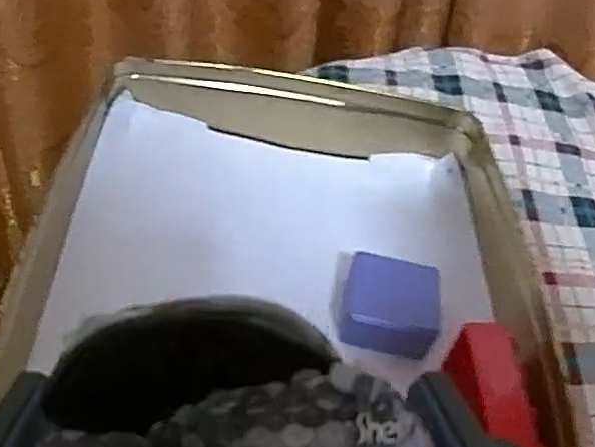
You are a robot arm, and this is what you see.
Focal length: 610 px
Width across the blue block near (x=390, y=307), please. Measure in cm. 4.2 centimetres
